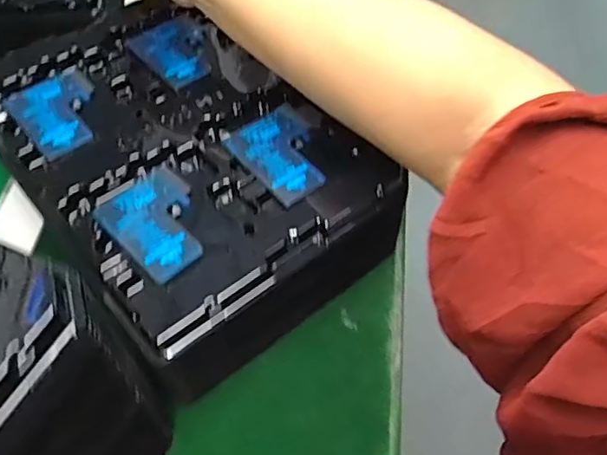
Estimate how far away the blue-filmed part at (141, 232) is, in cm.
34.7
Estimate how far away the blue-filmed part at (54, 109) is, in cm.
39.4
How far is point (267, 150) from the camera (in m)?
0.377
